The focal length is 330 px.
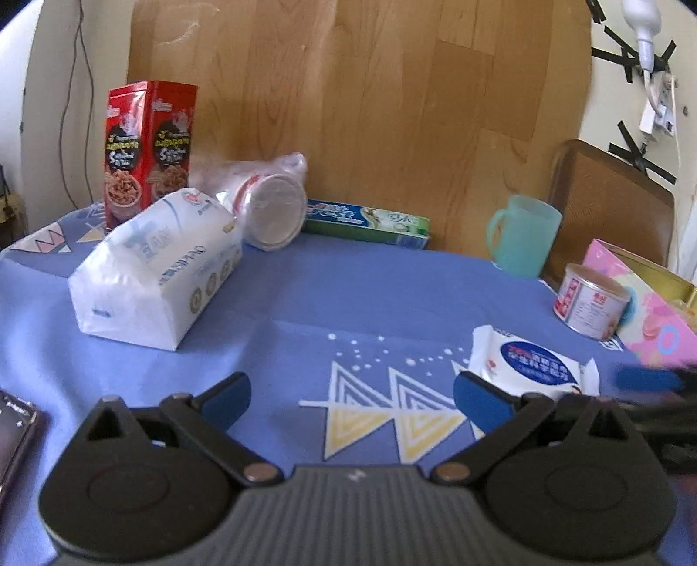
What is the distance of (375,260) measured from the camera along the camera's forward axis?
0.35 m

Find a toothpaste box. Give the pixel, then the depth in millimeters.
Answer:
[366, 220], 408 millimeters

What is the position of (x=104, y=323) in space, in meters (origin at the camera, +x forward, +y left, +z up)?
(0.160, 0.160, -0.015)

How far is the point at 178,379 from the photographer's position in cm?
15.7

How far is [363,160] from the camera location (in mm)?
433

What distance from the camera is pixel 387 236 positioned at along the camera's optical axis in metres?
0.41

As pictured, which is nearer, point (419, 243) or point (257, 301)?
point (257, 301)

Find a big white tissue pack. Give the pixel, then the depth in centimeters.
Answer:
[157,270], 16.5 centimeters

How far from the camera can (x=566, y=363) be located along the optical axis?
0.20 metres

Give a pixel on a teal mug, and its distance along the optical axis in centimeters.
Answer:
(523, 235), 37.3 centimeters

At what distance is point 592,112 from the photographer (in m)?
0.36

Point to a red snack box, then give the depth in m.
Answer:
(148,148), 0.260 m

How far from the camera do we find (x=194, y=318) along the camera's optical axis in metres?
0.20

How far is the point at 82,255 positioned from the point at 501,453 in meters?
0.40

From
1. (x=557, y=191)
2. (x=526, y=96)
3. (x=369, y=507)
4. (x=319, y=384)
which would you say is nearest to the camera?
(x=369, y=507)

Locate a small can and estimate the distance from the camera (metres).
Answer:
(590,303), 0.260 metres

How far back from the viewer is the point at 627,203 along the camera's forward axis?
397 mm

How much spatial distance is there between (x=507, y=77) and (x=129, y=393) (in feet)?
1.80

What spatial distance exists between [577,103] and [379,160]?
1.133ft

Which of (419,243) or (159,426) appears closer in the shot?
(159,426)

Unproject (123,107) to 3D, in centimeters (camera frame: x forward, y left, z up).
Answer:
(23.4, 24.9, 20.6)

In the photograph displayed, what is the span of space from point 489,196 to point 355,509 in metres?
0.49
